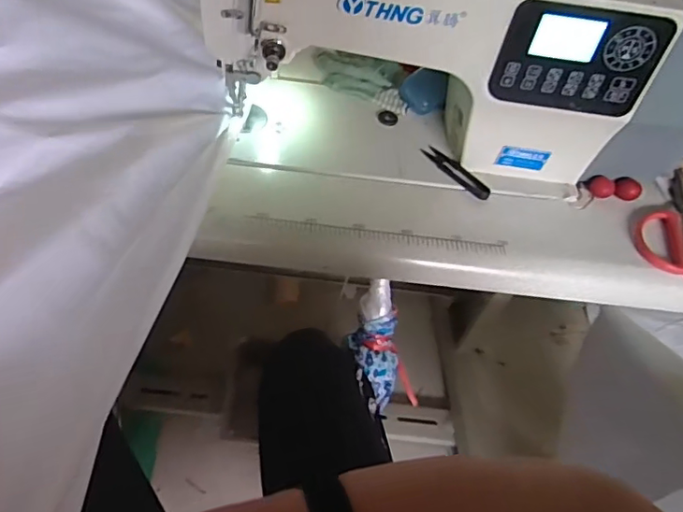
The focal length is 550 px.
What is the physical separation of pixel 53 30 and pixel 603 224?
681 mm

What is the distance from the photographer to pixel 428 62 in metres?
0.563

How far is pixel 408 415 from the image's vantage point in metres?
1.340

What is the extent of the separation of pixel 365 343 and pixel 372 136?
28.2 cm

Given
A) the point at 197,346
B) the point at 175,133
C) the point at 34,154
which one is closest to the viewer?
the point at 34,154

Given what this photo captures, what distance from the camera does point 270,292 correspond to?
1.453 m

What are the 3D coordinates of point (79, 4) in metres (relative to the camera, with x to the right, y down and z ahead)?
(-0.323, -0.310, 0.614)

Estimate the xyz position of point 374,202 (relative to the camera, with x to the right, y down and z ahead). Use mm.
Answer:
(36, -62, 625)

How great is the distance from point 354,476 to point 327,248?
0.295m

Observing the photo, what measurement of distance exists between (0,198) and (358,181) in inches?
14.75

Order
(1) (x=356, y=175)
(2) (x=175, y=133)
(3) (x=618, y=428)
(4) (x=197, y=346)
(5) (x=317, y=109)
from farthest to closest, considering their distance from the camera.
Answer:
1. (4) (x=197, y=346)
2. (3) (x=618, y=428)
3. (5) (x=317, y=109)
4. (1) (x=356, y=175)
5. (2) (x=175, y=133)

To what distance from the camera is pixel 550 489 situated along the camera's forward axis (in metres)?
0.303

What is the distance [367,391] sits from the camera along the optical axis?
2.408 feet

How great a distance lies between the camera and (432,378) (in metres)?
1.531

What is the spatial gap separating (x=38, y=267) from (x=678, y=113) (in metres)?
0.692

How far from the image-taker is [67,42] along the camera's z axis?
0.592 m

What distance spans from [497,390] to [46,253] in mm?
1203

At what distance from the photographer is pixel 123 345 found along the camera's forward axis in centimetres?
39.3

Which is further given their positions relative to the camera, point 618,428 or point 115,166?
point 618,428

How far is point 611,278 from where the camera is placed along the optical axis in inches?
24.71

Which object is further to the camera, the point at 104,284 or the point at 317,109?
the point at 317,109

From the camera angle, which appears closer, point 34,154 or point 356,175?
point 34,154

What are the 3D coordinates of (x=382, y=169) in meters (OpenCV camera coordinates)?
(0.048, -0.107, 0.673)
